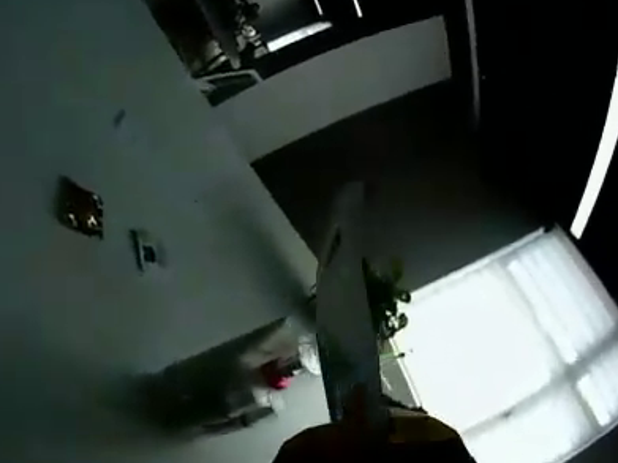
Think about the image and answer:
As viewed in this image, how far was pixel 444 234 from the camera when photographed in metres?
2.701

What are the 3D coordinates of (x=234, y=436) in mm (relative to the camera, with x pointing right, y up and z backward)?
(-110, -270, -382)

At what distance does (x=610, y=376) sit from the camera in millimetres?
1504

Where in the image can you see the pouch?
(342, 321)

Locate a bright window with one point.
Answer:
[511, 353]

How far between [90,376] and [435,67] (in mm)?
3414

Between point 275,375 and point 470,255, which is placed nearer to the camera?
point 275,375

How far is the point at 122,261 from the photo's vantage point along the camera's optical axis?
364 mm

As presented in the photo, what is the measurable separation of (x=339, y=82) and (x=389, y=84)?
499mm

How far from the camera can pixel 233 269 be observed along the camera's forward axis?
68.7 centimetres

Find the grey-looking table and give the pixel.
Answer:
(7, 353)

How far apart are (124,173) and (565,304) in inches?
110.48

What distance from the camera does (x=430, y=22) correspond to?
2468mm

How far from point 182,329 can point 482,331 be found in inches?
93.45

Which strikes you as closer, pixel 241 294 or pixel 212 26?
pixel 241 294

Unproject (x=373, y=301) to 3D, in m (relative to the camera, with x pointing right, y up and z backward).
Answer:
(0.204, -0.221, -1.032)

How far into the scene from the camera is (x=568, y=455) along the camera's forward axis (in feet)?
4.434

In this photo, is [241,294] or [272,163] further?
[272,163]

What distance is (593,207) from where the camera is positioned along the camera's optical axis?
167.9 centimetres

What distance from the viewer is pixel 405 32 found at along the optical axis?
252.2cm
